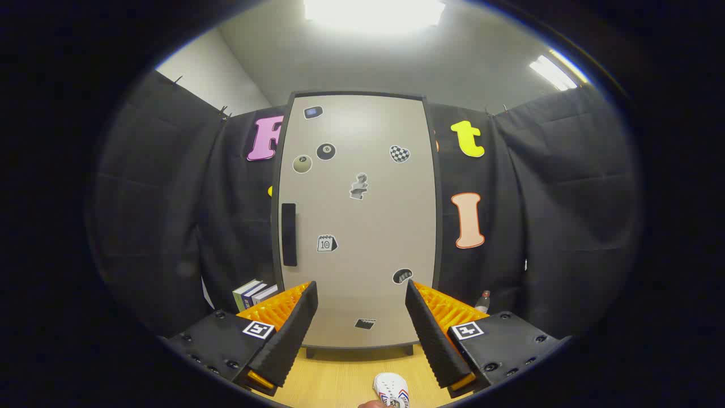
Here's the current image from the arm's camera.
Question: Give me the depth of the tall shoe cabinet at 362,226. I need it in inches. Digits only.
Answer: 15.2

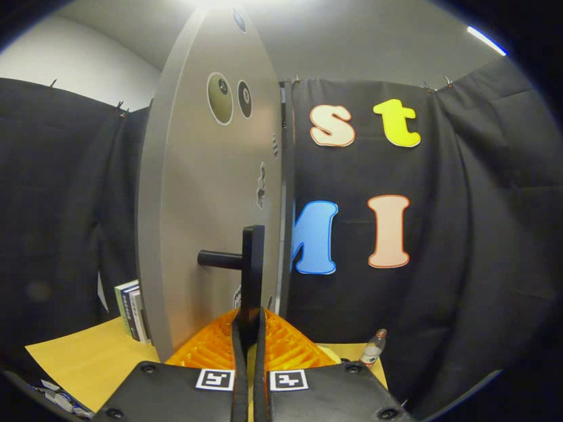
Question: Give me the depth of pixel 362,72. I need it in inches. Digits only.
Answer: 35.9

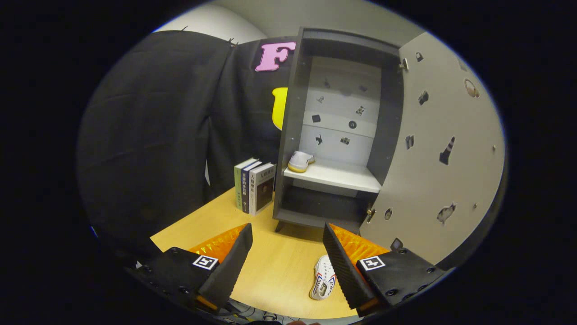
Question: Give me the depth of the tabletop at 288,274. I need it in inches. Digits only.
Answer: 14.7

